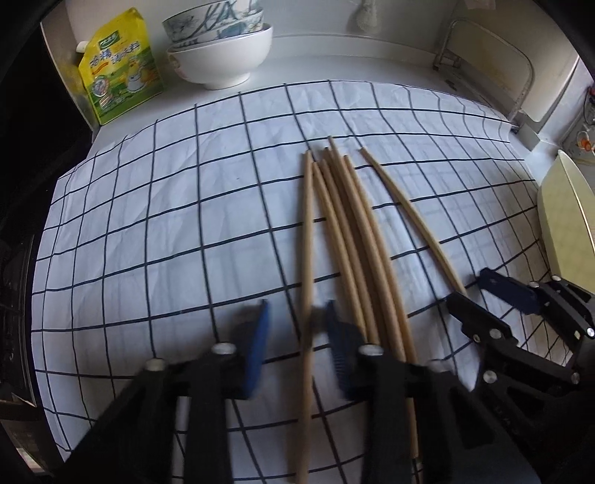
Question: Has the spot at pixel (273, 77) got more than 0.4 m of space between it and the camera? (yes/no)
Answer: No.

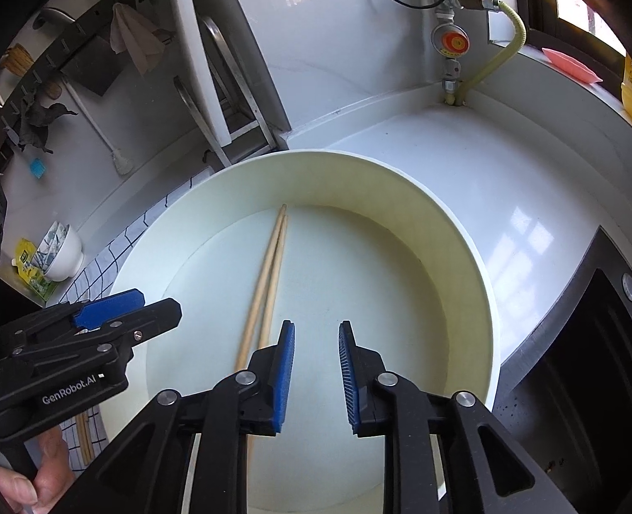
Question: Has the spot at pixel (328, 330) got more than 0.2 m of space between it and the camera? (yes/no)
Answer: No.

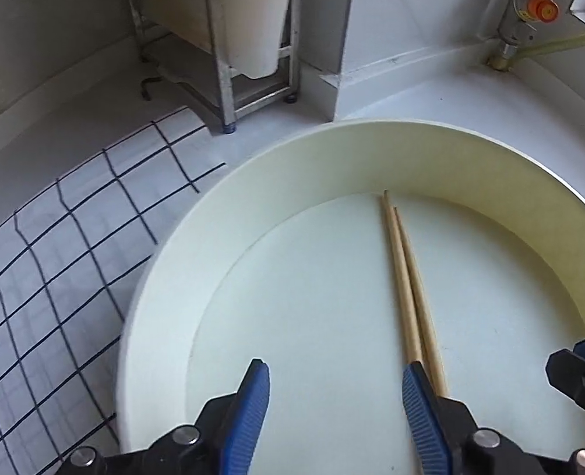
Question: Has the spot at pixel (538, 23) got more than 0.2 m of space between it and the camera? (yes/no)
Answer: Yes.

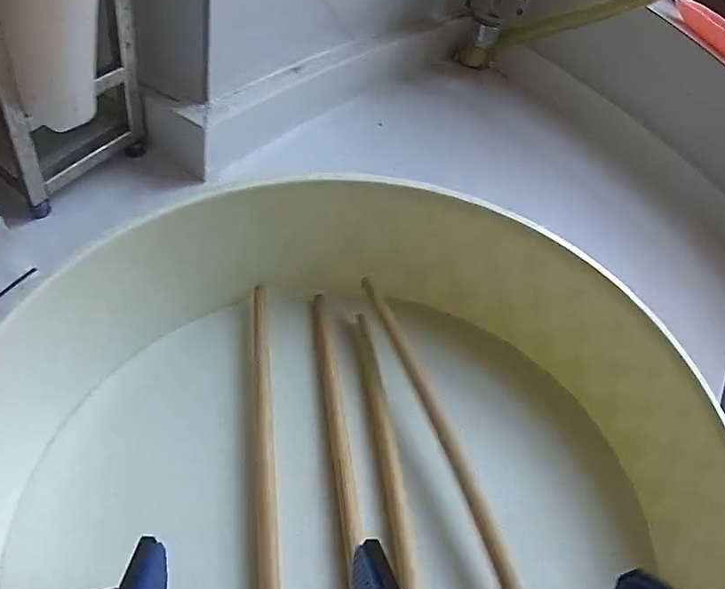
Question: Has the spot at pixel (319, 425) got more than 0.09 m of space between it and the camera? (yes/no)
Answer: Yes.

